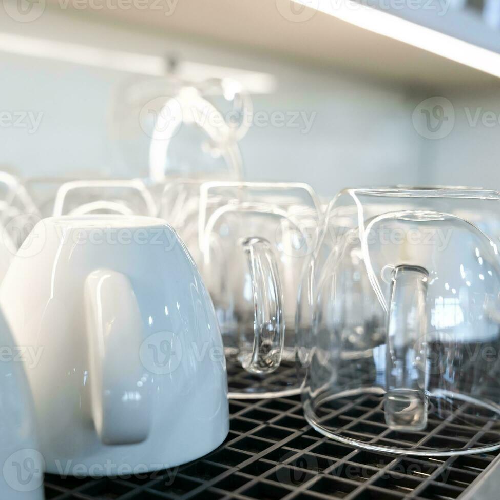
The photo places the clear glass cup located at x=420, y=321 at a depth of 378 mm.
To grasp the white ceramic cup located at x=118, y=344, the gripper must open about 83 mm.
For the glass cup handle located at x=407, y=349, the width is 14 mm.
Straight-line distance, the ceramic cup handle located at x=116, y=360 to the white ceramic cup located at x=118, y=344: 5 mm.
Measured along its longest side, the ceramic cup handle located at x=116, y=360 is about 52 mm.
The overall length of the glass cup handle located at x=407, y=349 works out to 59 mm.
